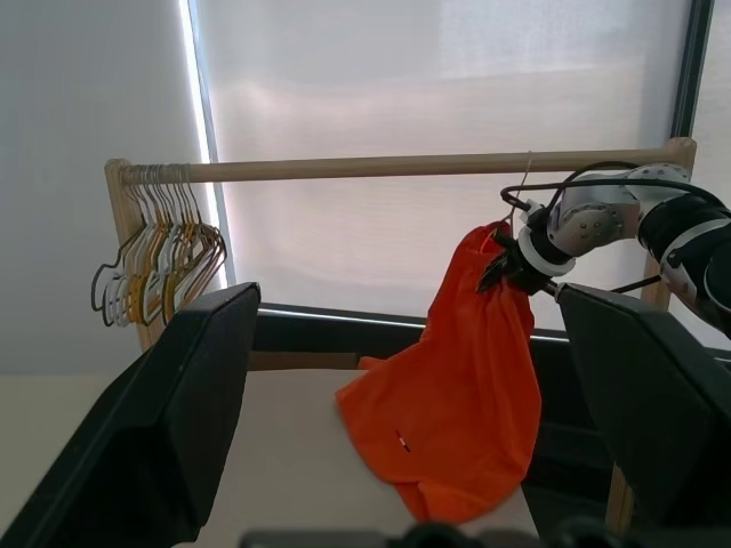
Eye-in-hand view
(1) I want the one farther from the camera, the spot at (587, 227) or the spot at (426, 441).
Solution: spot at (426, 441)
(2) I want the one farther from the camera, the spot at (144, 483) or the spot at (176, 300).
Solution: spot at (176, 300)
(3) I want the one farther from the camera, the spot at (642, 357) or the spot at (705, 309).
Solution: spot at (705, 309)
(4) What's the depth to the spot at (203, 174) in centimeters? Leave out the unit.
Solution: 72.2
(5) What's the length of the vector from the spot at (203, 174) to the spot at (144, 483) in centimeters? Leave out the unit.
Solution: 72.3
